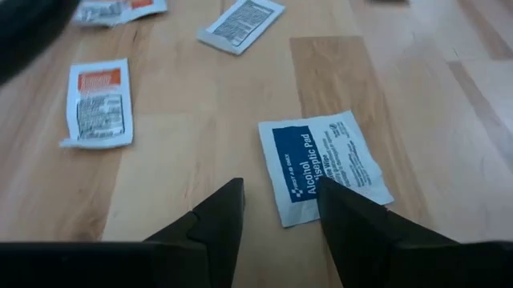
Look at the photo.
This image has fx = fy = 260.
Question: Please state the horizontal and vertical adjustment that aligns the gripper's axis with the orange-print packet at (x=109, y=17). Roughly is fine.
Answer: Left by 10 cm / up by 7 cm

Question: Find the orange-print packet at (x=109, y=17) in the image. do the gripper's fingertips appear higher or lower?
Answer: Lower

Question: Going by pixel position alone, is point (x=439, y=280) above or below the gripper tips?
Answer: Below

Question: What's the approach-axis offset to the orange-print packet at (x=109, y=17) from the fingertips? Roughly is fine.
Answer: 7 cm

